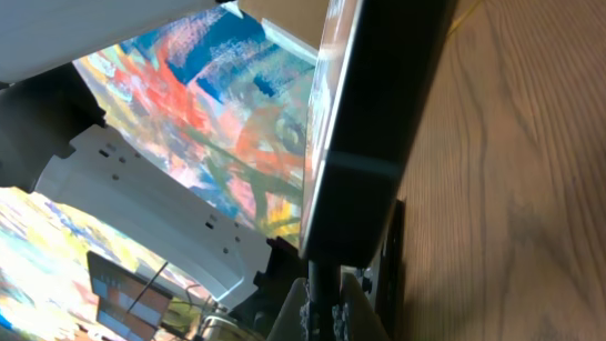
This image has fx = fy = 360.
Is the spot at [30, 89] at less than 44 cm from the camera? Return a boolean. True
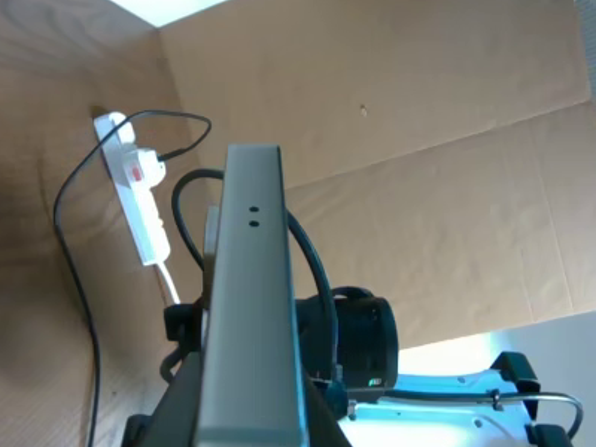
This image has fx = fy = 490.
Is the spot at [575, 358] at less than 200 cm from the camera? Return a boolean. False
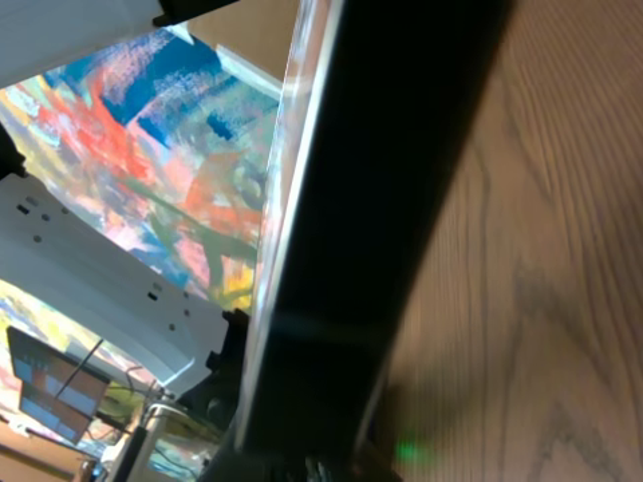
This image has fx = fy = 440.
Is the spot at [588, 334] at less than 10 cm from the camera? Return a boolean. False
